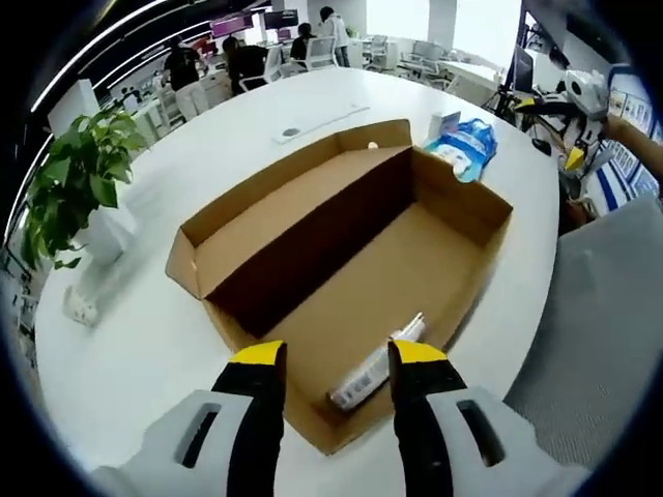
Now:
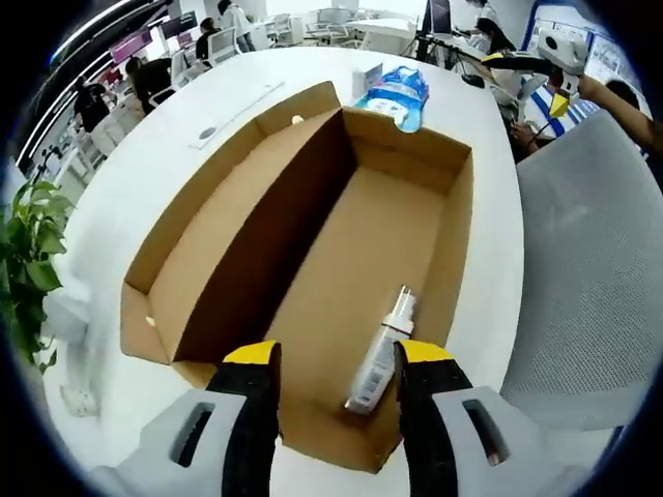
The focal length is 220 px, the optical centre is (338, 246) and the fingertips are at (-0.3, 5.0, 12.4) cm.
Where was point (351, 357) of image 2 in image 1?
[352, 358]
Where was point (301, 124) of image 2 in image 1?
[375, 151]
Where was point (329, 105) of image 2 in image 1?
[402, 141]
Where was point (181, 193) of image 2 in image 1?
[257, 175]
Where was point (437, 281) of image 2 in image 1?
[449, 315]
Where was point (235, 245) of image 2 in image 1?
[284, 238]
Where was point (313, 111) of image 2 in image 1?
[387, 142]
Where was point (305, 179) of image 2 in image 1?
[364, 199]
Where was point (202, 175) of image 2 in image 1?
[279, 167]
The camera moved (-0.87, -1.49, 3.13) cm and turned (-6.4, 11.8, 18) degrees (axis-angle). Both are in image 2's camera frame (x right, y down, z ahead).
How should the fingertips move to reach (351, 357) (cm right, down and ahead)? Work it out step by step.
Same point in image 1: (352, 358)
Lens distortion: small
With the camera's turn undone = (352, 358) rotated by (6.4, -11.8, -18) degrees = (336, 326)
Parallax in y = 326 - 357 = -31 px
Pixels from centre = 326 - 246 = 80 px
Depth = (focal length · move down - pixels from centre · move ahead) / parallax = (220 · (-1.49) - 80 · 3.13) / (-31) = (-327.8 - 250.4) / (-31) = -578.2 / (-31) = 18.7 cm
Right of the camera ≈ 1.2 cm
Down from the camera ≈ 10.5 cm
Offset = (right, down, depth) - fingertips = (1.2, 10.5, 18.7) - (-0.3, 5.0, 12.4) = (1.5, 5.5, 6.3) cm
Would closing now pinch that exact spot? no
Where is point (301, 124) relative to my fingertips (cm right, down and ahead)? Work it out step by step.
Same point in image 1: (375, 151)
Lens distortion: too large to triangulate
Estimated depth ≈ 23.4 cm
Right of the camera ≈ -4.4 cm
Down from the camera ≈ -14.7 cm
Offset = (right, down, depth) - fingertips = (-4.4, -14.7, 23.4) - (-0.3, 5.0, 12.4) = (-4.1, -19.7, 11.0) cm
Would closing now pinch that exact spot? no
